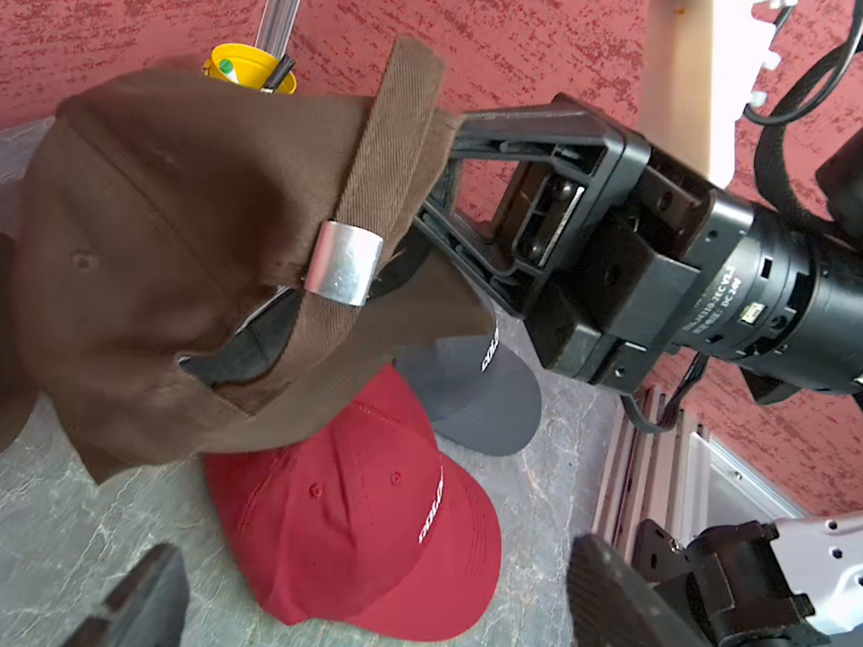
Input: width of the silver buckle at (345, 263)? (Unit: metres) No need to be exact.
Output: 0.02 m.
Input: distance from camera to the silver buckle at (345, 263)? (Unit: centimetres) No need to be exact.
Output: 14 cm.
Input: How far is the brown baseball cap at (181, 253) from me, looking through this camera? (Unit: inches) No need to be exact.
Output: 7 in.
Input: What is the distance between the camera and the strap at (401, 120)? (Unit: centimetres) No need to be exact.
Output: 15 cm.
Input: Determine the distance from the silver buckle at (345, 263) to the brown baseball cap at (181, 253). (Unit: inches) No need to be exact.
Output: 2 in.
